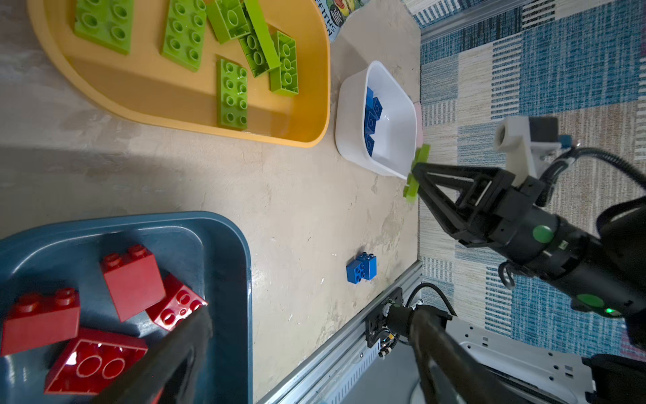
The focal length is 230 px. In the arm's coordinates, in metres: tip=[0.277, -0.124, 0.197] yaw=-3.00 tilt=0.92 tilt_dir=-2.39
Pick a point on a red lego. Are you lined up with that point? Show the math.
Red lego: at (131, 271)
Going straight down, the gripper lands at: (176, 254)
Offset right in the image ~ -0.038 m
Offset up in the image ~ -0.001 m
Image right, in the arm's axes = (cos(yaw), sin(yaw)) = (cos(-3.00), sin(-3.00)) = (-0.990, -0.141)
Image up, in the arm's axes = (-sin(yaw), cos(yaw)) = (0.141, -0.990)
Move = offset right * image right + offset up * image up = -0.038 * (-0.990, -0.141) + (-0.001) * (0.141, -0.990) = (0.037, 0.006) m
Goal = tip + move = (0.277, -0.124) + (0.037, 0.006) = (0.314, -0.118) m
Length of the move = sqrt(0.037**2 + 0.006**2) = 0.037 m
Lined up (within 0.02 m)? 0.037 >= 0.02, so no
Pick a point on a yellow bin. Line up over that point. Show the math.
Yellow bin: at (138, 85)
Going straight down, the gripper lands at: (176, 254)
Offset right in the image ~ -0.031 m
Offset up in the image ~ 0.140 m
Image right, in the arm's axes = (cos(yaw), sin(yaw)) = (cos(-3.00), sin(-3.00)) = (-0.990, -0.141)
Image up, in the arm's axes = (-sin(yaw), cos(yaw)) = (0.141, -0.990)
Move = offset right * image right + offset up * image up = -0.031 * (-0.990, -0.141) + 0.140 * (0.141, -0.990) = (0.050, -0.134) m
Goal = tip + move = (0.277, -0.124) + (0.050, -0.134) = (0.327, -0.258) m
Length of the move = sqrt(0.050**2 + (-0.134)**2) = 0.143 m
Lined up to begin with (within 0.02 m)? 0.143 >= 0.02, so no
